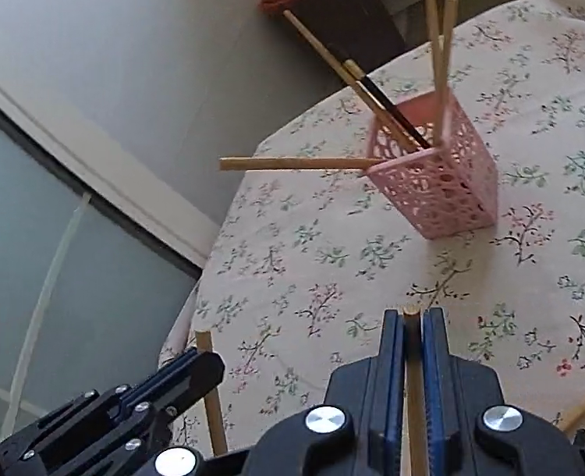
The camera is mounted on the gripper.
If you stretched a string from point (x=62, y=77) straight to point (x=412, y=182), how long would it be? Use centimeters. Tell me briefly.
I get 58.5 cm.
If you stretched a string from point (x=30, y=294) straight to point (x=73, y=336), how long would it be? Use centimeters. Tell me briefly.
I get 6.6 cm.
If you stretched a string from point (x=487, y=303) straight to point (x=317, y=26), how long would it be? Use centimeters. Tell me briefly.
I get 85.8 cm.
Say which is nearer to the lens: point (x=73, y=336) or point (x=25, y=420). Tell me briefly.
Point (x=25, y=420) is closest.
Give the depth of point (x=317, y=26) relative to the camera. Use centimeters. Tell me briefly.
Roughly 101.0 cm from the viewpoint.
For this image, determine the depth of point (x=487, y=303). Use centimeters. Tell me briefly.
Looks like 33.6 cm.
